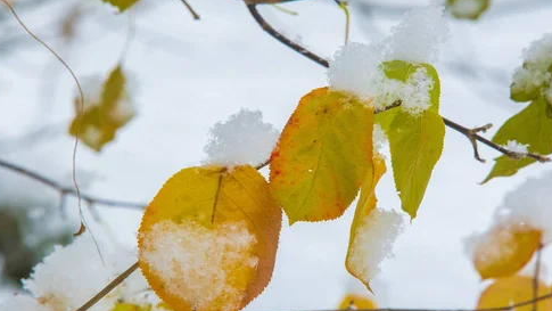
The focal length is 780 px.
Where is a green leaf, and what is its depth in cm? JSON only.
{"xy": [414, 154], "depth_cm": 28.0}
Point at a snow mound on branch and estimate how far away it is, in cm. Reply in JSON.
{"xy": [393, 47], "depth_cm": 31.4}
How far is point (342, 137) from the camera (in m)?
0.28
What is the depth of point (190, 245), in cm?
28.7
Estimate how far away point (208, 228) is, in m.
0.29
